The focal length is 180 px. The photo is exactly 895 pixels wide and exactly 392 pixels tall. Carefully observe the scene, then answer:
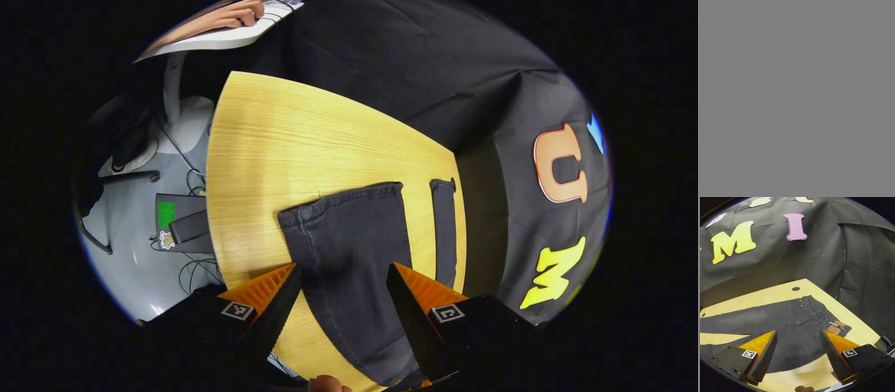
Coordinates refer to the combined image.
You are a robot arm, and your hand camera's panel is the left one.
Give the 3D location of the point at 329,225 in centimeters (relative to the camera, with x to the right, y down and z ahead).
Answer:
(-1.9, 3.2, 17.1)

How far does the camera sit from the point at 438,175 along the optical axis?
16.86 inches

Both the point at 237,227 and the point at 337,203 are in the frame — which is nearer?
the point at 237,227

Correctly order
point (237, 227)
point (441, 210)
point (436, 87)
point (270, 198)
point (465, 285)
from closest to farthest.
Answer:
point (237, 227) < point (270, 198) < point (441, 210) < point (436, 87) < point (465, 285)

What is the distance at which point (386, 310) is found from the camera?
195mm

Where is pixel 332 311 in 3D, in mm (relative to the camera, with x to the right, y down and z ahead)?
(-17, 135, 150)

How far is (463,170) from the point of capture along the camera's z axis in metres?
0.59

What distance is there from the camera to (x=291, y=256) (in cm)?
14.2

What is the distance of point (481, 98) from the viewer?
44.6cm

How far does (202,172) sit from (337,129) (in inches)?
29.02

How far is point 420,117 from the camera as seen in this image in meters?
0.65

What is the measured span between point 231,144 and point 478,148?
0.72m

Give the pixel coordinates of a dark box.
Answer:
(179, 222)

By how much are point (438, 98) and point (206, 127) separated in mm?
1018

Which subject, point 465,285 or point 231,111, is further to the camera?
point 465,285

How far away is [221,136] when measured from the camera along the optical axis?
11.2 cm

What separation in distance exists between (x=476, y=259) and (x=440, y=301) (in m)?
0.71

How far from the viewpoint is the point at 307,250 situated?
15.0 cm
